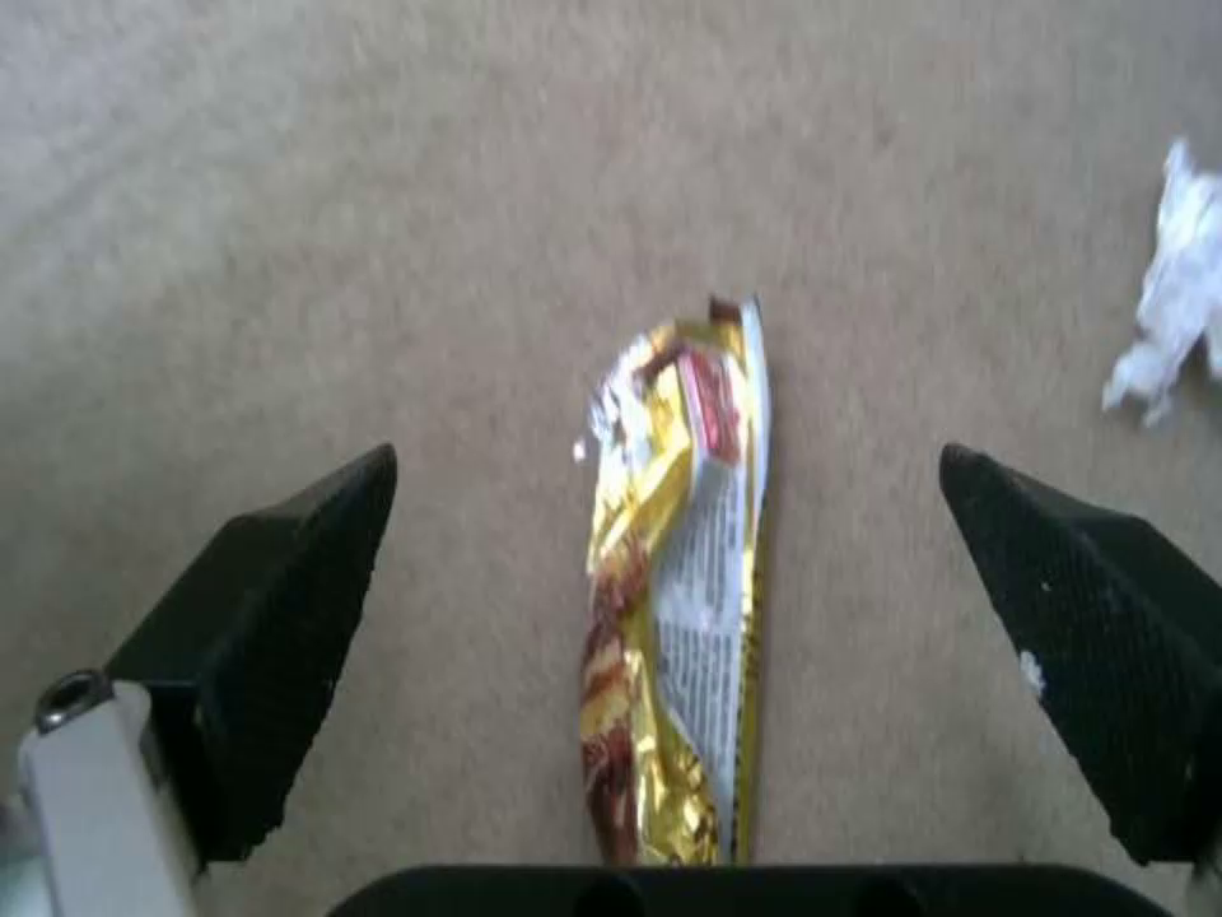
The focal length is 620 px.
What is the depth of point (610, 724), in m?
0.18
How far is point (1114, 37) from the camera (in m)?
0.27
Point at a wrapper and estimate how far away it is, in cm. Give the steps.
Pixel: (676, 575)
Edge pixels: (588, 578), (760, 585)
Size in pixels = √((760 − 588)² + (585 − 578)²) = 172 px
Physical size ≈ 5.5 cm
Depth = focal length × physical size / size in pixels = 620 × 5.5 / 172 = 19.8 cm
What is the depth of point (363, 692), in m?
0.21
